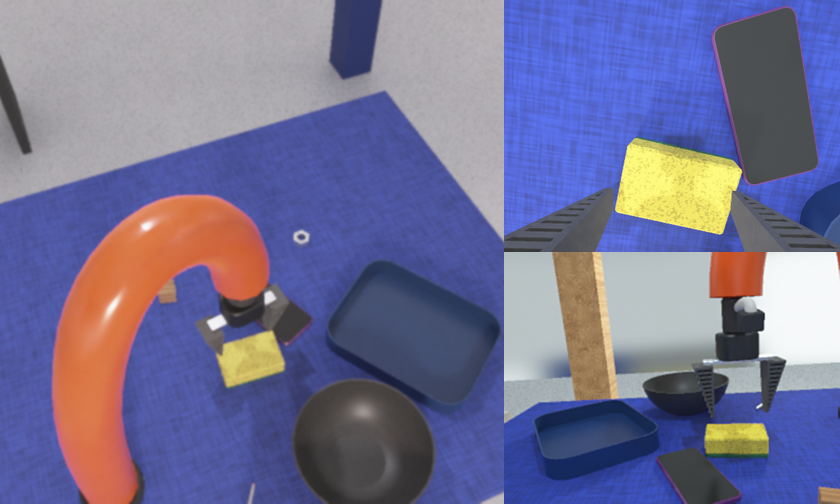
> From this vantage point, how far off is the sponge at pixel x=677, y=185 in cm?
roughly 17.2 cm
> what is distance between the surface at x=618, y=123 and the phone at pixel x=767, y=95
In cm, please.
roughly 13.3 cm
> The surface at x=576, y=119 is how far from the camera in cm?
roughly 19.7 cm
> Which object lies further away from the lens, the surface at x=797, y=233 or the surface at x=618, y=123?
the surface at x=618, y=123
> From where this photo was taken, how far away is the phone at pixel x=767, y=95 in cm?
roughly 18.2 cm
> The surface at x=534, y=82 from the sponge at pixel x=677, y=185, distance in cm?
roughly 15.5 cm
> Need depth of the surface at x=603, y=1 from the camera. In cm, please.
roughly 18.1 cm
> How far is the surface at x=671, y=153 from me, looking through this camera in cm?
roughly 16.9 cm
